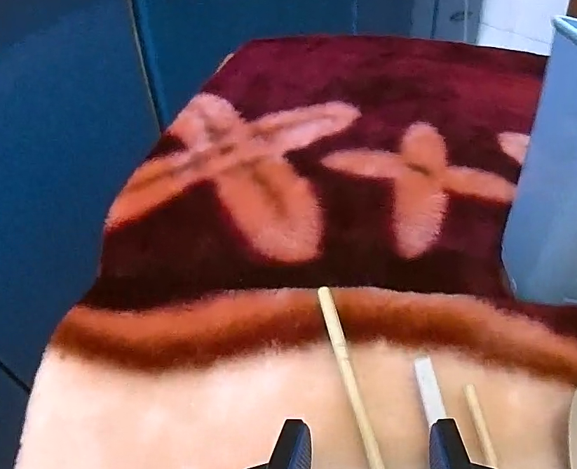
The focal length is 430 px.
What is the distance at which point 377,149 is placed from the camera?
242 millimetres

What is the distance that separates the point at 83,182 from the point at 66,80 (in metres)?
0.141

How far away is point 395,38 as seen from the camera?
394mm

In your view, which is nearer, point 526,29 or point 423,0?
point 423,0

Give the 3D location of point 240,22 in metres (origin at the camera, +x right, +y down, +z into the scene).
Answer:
(-0.087, -0.332, 0.622)

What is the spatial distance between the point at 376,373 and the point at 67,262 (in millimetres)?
543

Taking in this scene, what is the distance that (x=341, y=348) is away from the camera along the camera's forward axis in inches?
5.68

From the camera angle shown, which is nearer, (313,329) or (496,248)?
(313,329)

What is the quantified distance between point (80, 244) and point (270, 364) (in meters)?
0.513

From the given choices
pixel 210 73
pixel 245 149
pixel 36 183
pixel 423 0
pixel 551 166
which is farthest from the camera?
pixel 423 0

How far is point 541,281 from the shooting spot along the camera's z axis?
0.157 m

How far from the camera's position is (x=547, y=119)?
5.69 inches

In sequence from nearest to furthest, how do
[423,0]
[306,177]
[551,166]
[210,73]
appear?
[551,166] → [306,177] → [210,73] → [423,0]

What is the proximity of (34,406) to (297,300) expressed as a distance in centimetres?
12.0

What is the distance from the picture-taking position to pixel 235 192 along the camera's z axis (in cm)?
22.5

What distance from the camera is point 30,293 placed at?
0.520 m

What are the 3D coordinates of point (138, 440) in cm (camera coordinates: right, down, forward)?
(-5.6, 6.8, 13.4)

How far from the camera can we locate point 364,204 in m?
0.209

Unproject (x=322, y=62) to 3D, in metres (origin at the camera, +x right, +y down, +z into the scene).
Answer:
(0.023, -0.146, 0.348)

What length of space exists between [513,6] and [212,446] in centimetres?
157.5

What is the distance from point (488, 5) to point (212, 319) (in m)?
1.547

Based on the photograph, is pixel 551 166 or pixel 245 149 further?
pixel 245 149

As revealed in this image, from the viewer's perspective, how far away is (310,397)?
137 mm
